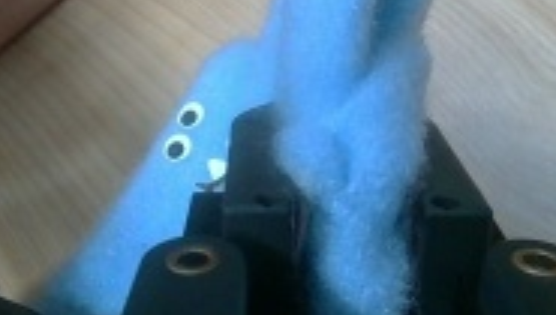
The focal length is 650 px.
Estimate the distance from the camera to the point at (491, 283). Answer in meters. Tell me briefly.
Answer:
It's roughly 0.071m from the lens.
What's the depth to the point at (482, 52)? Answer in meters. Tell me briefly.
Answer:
Close to 0.194m.
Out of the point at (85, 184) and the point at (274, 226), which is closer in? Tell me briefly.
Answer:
Going with the point at (274, 226).
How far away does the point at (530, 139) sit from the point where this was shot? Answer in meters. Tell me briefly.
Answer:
It's 0.179m away.
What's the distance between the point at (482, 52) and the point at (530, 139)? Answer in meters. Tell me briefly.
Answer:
Close to 0.032m.
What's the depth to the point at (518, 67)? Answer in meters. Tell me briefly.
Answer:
Looks like 0.189m.
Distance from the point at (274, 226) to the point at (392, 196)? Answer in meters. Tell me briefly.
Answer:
That's roughly 0.016m.
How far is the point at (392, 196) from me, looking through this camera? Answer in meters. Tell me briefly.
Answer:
The depth is 0.082m.
